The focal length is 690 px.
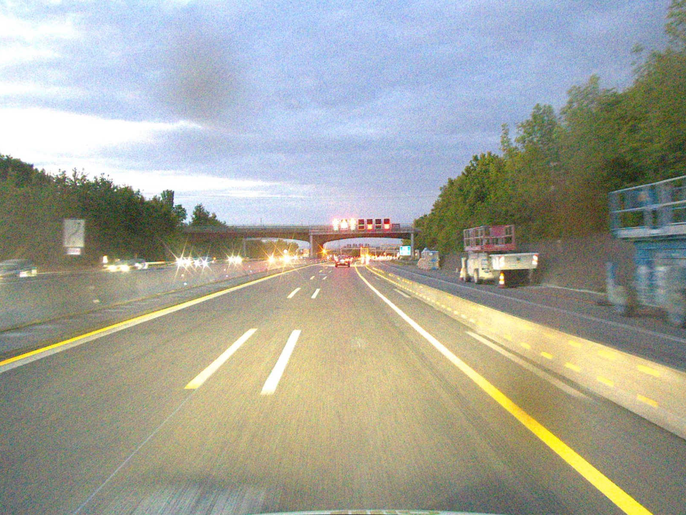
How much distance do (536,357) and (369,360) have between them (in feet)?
7.88

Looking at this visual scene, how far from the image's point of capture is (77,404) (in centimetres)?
713

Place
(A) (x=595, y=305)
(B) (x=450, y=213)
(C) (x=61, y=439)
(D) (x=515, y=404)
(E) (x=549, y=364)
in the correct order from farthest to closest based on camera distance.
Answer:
1. (B) (x=450, y=213)
2. (A) (x=595, y=305)
3. (E) (x=549, y=364)
4. (D) (x=515, y=404)
5. (C) (x=61, y=439)

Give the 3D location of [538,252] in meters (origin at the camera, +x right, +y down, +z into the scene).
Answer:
(9.27, -0.23, 32.78)

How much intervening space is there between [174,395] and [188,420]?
4.07 ft

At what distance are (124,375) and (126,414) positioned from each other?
228 centimetres

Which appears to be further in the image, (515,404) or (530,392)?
(530,392)

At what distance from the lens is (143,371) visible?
9.07 meters

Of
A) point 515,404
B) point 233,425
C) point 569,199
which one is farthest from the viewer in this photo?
point 569,199

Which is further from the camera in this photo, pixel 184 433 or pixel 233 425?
pixel 233 425

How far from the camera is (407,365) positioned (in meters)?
9.69

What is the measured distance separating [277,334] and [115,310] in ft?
21.0

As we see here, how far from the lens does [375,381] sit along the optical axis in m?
8.50

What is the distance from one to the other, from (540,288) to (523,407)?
24.3 meters

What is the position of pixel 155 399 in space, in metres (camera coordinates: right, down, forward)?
(-2.00, 1.45, 7.42)

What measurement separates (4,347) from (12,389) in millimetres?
3341

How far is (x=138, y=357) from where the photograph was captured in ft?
33.6

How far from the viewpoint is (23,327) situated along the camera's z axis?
13332mm

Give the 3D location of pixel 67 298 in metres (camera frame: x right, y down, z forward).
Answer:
(-6.35, 0.89, 16.01)

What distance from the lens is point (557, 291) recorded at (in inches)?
1109

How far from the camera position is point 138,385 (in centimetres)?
816

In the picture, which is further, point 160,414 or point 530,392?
point 530,392

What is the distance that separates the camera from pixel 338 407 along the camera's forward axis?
7049 mm
